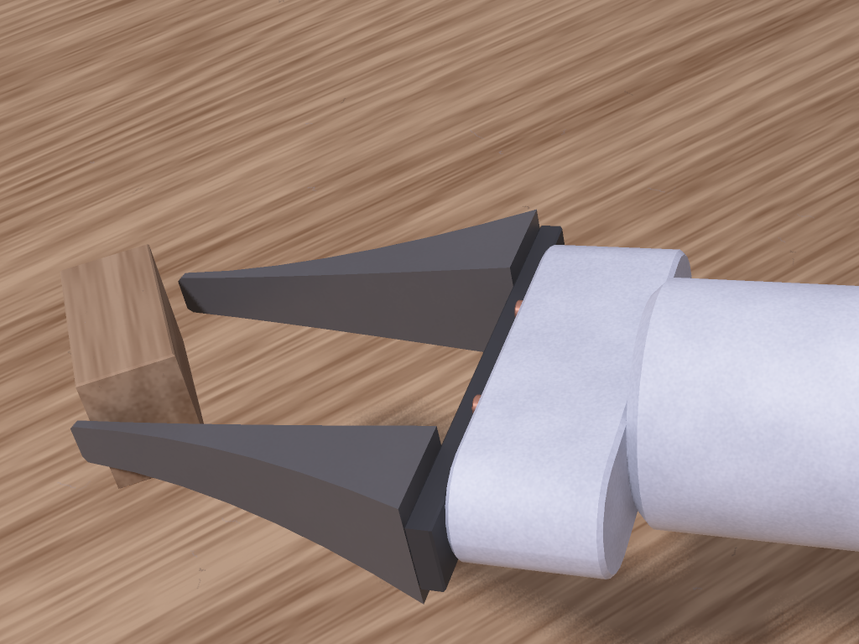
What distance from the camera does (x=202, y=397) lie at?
627 mm

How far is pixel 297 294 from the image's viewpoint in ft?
1.247

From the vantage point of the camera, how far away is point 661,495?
0.996 ft

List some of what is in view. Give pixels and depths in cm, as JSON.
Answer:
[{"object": "block", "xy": [127, 345], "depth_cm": 35.0}]

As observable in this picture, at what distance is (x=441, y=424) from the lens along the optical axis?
24.32 inches

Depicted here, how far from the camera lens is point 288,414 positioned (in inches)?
24.45

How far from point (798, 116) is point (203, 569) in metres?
0.371

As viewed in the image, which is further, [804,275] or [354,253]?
[804,275]

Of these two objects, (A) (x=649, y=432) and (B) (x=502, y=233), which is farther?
(B) (x=502, y=233)

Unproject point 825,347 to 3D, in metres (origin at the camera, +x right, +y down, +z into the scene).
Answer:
(0.078, 0.005, 0.290)

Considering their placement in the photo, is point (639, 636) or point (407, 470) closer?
point (407, 470)

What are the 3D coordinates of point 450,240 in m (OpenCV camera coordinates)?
(0.005, -0.021, 0.370)

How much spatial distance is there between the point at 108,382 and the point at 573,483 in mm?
117

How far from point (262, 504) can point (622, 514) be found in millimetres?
81

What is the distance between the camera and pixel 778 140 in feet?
2.363

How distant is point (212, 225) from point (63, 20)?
0.171 m

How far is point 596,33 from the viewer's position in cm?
76.9

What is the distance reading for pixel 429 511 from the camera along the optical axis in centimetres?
29.8
